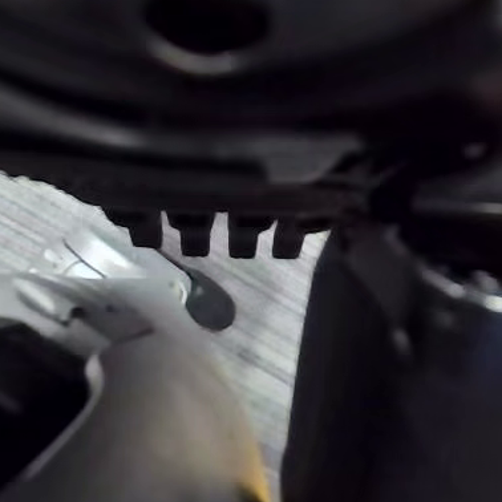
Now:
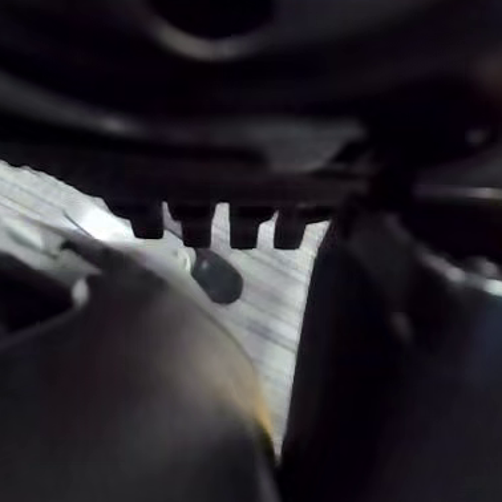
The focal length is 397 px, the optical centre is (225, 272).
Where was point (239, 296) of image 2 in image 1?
[231, 323]
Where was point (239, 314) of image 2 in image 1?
[231, 340]
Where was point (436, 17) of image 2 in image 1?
on the gripper
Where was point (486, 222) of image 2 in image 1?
on the gripper
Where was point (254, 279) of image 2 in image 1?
[247, 305]
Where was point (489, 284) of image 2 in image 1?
moved
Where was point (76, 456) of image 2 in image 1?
out of view
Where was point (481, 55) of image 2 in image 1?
on the gripper
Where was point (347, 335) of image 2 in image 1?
on the gripper
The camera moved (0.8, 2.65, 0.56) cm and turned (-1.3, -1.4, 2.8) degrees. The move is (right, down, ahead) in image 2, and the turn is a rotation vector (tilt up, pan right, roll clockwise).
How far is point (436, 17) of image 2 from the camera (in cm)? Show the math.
Match in image 1: it moves with the camera, so can't triangulate
Depth ≈ 4.1 cm
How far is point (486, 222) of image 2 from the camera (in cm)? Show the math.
Match in image 1: it moves with the camera, so can't triangulate
Depth ≈ 5.0 cm
